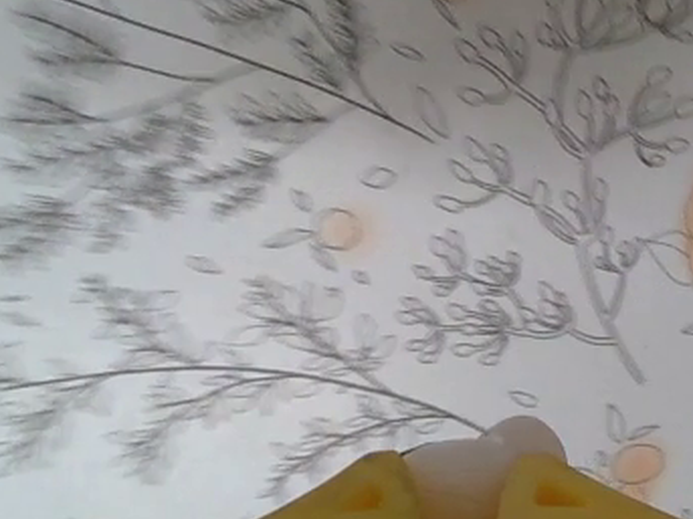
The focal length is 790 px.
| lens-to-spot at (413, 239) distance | 16.8 cm |
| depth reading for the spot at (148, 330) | 17.0 cm |
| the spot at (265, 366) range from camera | 17.4 cm |
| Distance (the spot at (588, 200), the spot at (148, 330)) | 9.7 cm |
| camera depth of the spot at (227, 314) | 17.0 cm |
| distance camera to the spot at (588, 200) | 16.7 cm |
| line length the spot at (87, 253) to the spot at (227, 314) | 3.0 cm |
